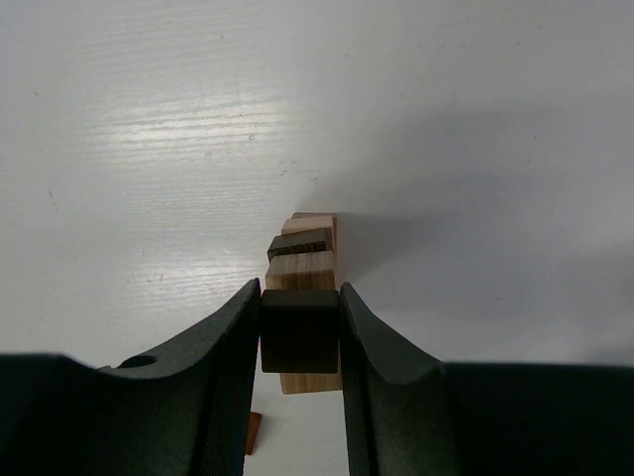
Depth reading at point 147,41?
24.0 cm

Find the depth of point 230,318.
10.3 cm

Of point 297,385 and point 361,212, which sits deeper in the scene?
Point 361,212

If I'm looking through this camera, how far away is point 419,314?
27.9 cm

Is point 454,216 less than 64 cm from the camera?
Yes

Find the distance between point 419,314 and point 361,212.
8.6 cm

